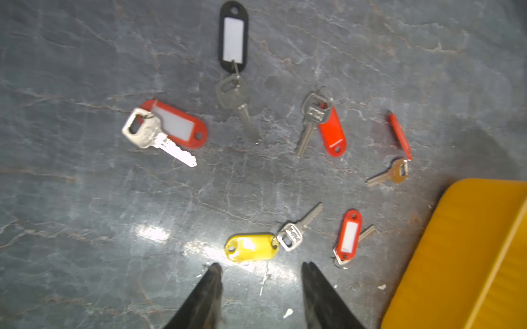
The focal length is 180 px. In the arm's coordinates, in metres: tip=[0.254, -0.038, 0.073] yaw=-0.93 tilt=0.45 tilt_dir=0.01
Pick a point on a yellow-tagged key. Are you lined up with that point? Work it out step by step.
Yellow-tagged key: pixel (257, 247)
Going straight down, the gripper lands at: (240, 218)
Offset right in the picture ≈ 0.014 m
Offset up in the picture ≈ -0.026 m
Picture right, in the arm's axes = (cos(yaw), sin(yaw)) = (cos(-0.93), sin(-0.93)) = (0.598, -0.802)
Picture up, in the arm's axes = (-sin(yaw), cos(yaw)) = (0.802, 0.598)
Move = offset right × picture right + offset up × picture up = 0.014 × (0.598, -0.802) + (-0.026) × (0.802, 0.598) = (-0.012, -0.027) m
Target = tip + move = (0.254, -0.038) + (-0.012, -0.027) = (0.242, -0.065) m
Length of the move = √((-0.012)² + (-0.027)²) = 0.030 m
Lined up (within 0.02 m)? 0.030 ≥ 0.02, so no
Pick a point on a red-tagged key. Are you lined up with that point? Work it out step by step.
Red-tagged key: pixel (185, 129)
Going straight down, the gripper lands at: (240, 218)
Offset right in the picture ≈ -0.040 m
Offset up in the picture ≈ 0.071 m
Picture right, in the arm's axes = (cos(yaw), sin(yaw)) = (cos(-0.93), sin(-0.93)) = (0.598, -0.802)
Picture up, in the arm's axes = (-sin(yaw), cos(yaw)) = (0.802, 0.598)
Move = offset right × picture right + offset up × picture up = -0.040 × (0.598, -0.802) + 0.071 × (0.802, 0.598) = (0.033, 0.075) m
Target = tip + move = (0.254, -0.038) + (0.033, 0.075) = (0.287, 0.037) m
Length of the move = √(0.033² + 0.075²) = 0.082 m
Lined up (within 0.02 m)? 0.082 ≥ 0.02, so no
